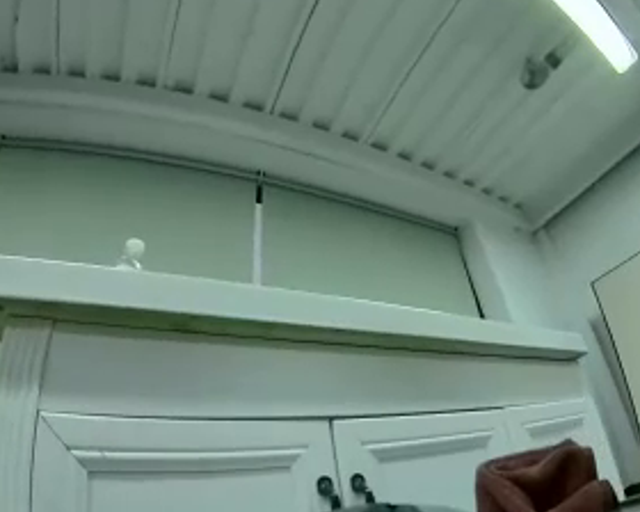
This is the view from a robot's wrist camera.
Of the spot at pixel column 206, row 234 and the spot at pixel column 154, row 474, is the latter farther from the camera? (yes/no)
no

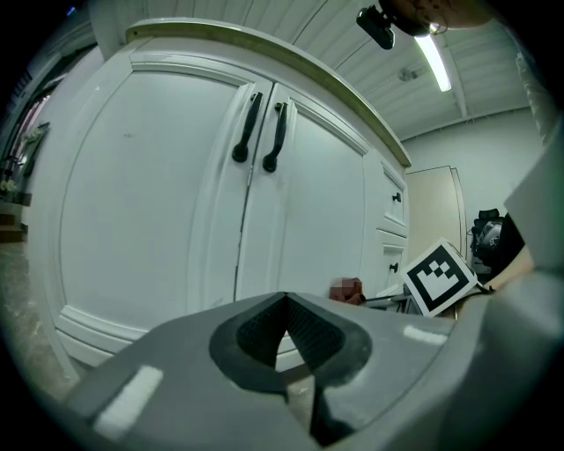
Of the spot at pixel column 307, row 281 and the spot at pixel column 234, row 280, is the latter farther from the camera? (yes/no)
no

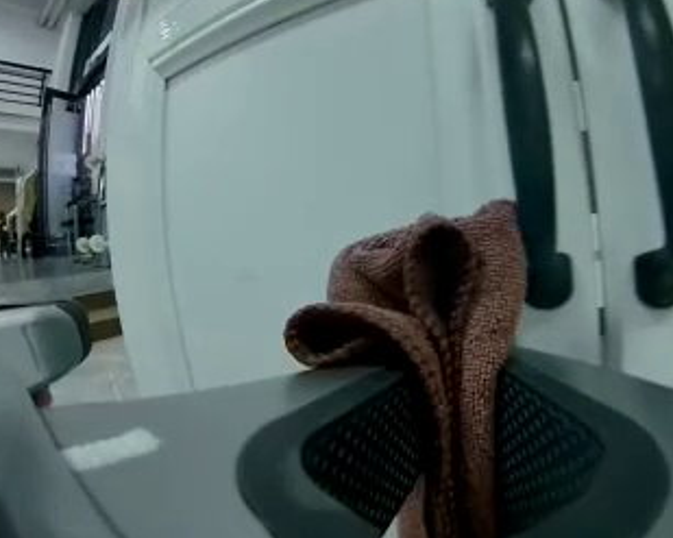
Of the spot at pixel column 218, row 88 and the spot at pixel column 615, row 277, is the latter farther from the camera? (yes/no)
no

